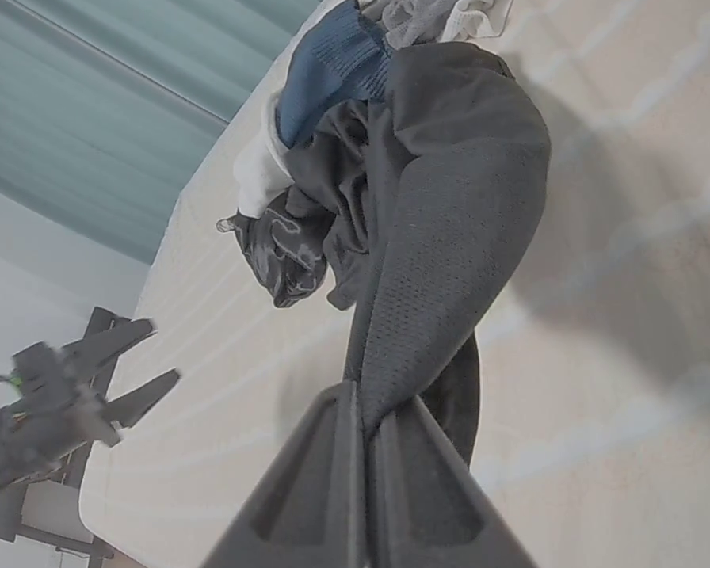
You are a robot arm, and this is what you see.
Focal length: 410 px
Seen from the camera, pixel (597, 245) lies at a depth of 20 cm.
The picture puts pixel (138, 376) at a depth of 104 cm.
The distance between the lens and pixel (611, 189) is 20 cm.
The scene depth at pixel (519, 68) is 28 cm.
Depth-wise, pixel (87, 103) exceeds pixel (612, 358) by 159 cm.
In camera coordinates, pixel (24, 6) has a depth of 127 cm.
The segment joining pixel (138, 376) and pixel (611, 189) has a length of 115 cm.
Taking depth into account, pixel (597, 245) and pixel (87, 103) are 236 cm apart.
